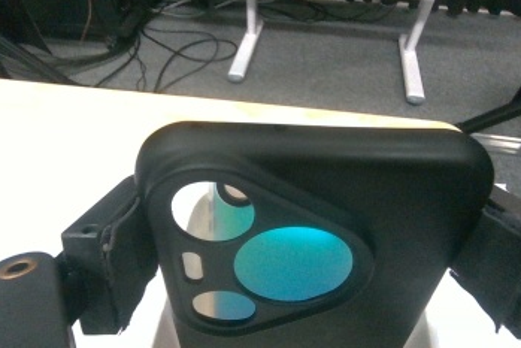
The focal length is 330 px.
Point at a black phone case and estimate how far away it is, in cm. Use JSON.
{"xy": [309, 236], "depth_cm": 7.7}
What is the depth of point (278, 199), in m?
0.070
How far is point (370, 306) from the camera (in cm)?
8.8
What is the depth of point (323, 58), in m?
1.503
